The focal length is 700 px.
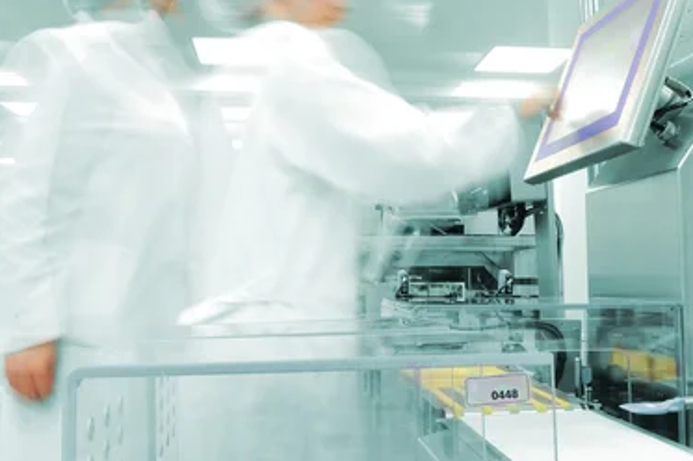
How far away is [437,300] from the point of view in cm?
219

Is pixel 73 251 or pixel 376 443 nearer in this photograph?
pixel 376 443

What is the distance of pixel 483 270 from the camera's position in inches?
90.8

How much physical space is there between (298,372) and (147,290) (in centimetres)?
94

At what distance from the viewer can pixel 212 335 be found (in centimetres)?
77

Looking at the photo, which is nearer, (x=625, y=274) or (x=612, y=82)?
(x=612, y=82)

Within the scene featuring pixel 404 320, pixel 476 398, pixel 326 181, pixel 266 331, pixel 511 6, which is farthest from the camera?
pixel 511 6

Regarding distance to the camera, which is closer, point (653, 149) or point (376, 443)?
point (376, 443)

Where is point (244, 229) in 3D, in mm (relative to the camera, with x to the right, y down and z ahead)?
(-182, -3, 1256)

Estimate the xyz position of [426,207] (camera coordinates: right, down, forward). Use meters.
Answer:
(0.24, -0.07, 2.08)

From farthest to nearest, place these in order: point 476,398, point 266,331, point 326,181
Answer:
1. point 326,181
2. point 266,331
3. point 476,398

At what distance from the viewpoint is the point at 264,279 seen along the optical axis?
1213 mm

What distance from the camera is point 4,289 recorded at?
1.31 m

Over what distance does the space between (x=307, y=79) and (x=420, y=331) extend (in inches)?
24.8

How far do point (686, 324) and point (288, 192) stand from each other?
0.73 metres

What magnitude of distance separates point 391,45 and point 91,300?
3632mm

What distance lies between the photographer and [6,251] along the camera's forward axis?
1.33 meters

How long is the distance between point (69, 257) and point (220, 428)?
0.77 m

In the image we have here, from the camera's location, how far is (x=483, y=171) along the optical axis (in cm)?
126

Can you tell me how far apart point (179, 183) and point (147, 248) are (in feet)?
0.50

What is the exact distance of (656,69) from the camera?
0.84 meters

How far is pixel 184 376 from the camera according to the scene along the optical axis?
0.57 metres

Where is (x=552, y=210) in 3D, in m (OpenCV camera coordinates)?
(0.58, -0.06, 1.95)
